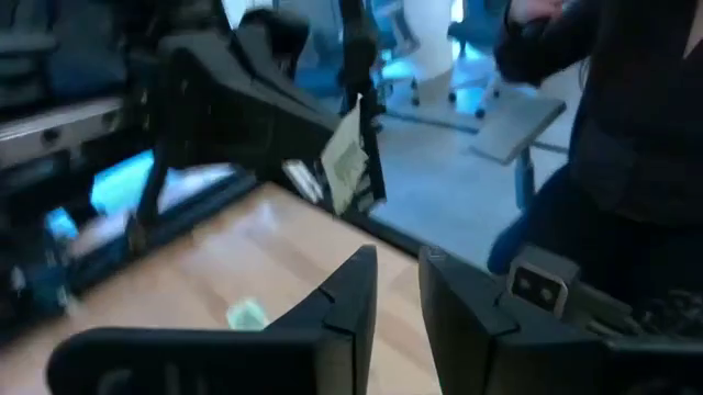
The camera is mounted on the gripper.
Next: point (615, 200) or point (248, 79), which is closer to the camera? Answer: It's point (248, 79).
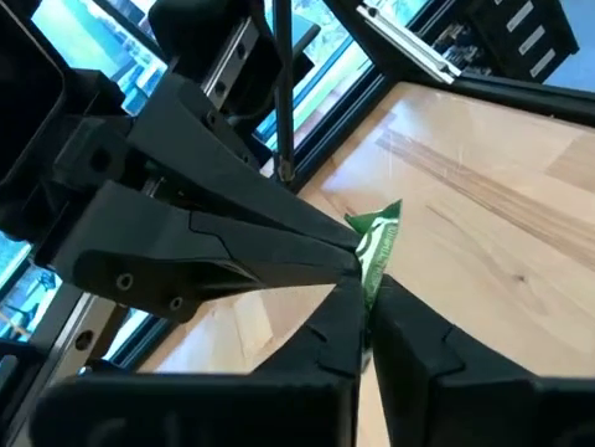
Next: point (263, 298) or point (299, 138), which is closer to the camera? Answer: It's point (263, 298).
